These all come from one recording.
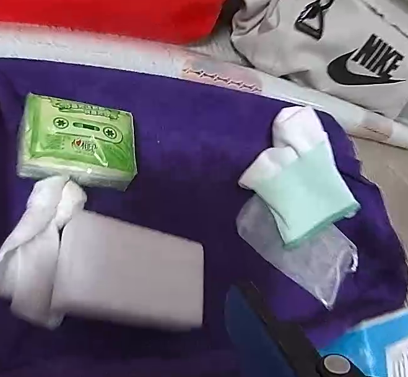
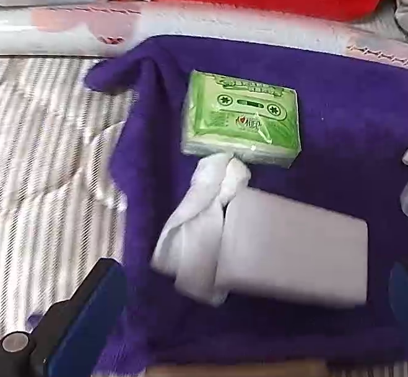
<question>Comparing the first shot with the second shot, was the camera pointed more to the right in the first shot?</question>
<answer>yes</answer>
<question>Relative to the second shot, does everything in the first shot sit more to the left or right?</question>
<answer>left</answer>
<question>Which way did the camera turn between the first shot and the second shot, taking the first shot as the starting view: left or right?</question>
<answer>left</answer>
